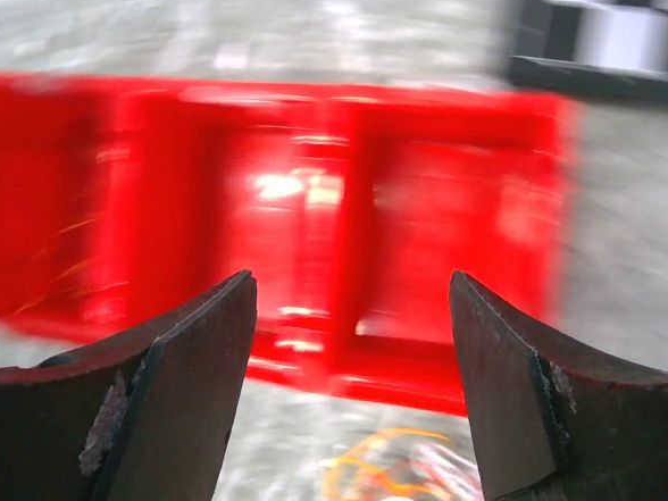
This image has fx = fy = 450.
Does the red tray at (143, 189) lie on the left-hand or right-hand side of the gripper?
Left
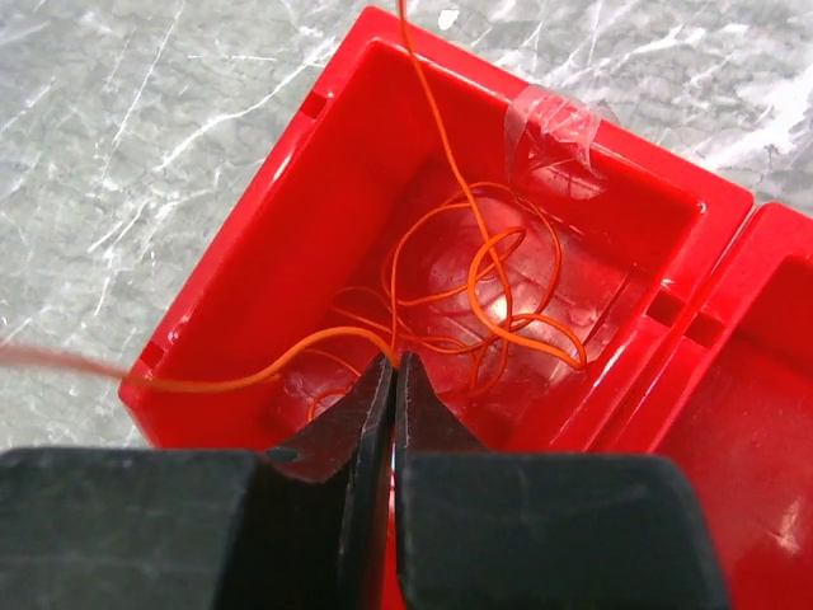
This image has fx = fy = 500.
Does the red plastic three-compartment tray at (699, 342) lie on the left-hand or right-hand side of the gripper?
Right
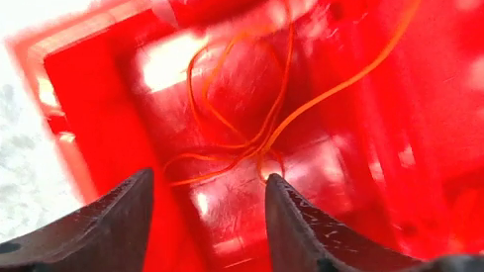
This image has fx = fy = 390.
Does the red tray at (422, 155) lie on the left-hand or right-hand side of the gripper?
Right
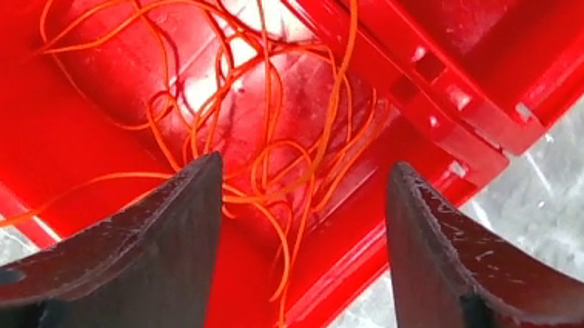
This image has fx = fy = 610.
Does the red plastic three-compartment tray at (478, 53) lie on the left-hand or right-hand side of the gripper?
Right
